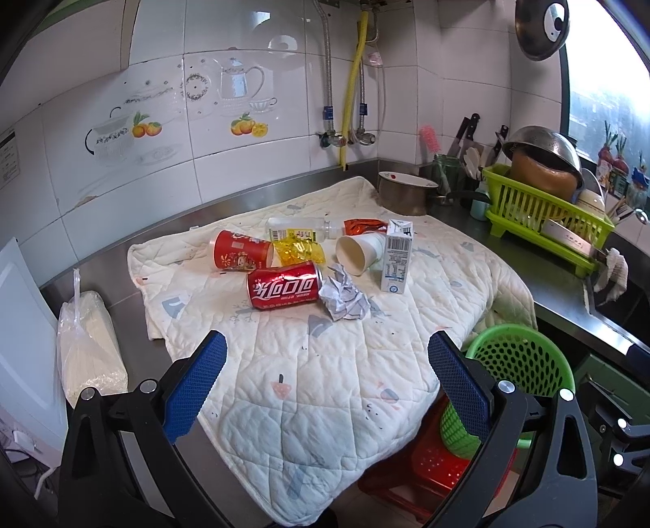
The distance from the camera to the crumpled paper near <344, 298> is 36 cm.
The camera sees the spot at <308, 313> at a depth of 38 cm.
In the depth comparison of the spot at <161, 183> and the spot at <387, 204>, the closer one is the spot at <161, 183>.
